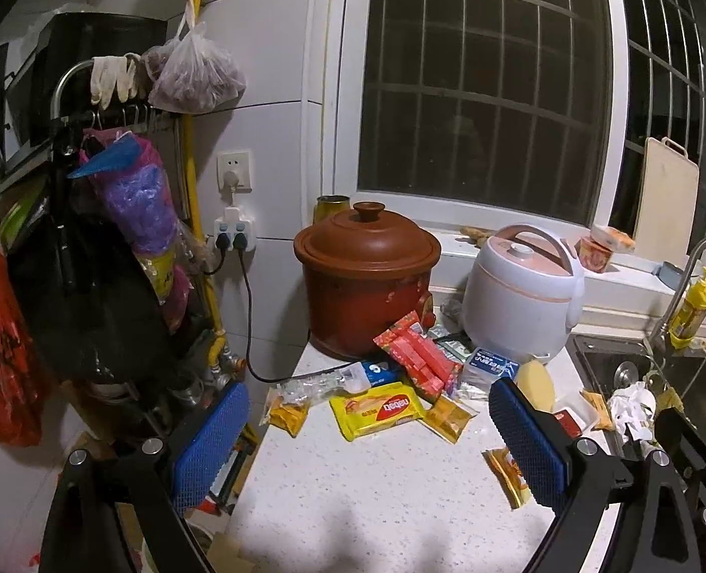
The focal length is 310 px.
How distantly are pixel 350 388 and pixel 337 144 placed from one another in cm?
51.3

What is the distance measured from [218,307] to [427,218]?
585mm

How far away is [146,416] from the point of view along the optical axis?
0.518 m

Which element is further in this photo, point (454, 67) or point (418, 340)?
point (454, 67)

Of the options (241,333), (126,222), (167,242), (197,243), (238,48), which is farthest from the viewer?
(241,333)

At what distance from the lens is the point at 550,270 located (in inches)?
15.03

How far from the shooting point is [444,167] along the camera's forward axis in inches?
31.25

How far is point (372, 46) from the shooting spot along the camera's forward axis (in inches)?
25.76

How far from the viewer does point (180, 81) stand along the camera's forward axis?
0.385 meters

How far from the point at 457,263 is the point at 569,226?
32.9 centimetres

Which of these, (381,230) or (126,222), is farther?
(381,230)

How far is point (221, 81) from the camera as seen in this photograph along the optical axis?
1.458 ft

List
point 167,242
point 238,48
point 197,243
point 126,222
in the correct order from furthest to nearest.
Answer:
point 197,243, point 238,48, point 167,242, point 126,222

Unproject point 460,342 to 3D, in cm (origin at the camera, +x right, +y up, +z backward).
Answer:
(18.9, -9.9, -51.4)

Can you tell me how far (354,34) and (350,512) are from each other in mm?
827

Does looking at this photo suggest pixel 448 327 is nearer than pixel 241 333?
Yes

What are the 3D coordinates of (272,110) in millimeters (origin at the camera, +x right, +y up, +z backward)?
(-163, 349, -527)

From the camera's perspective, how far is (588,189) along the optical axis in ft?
1.975

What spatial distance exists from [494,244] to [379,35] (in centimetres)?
66.6

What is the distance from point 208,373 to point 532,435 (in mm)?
844

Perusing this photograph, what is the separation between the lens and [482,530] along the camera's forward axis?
241 mm

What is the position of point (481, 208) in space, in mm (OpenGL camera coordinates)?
(288, 181, -644)

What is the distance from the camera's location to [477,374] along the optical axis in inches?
16.43
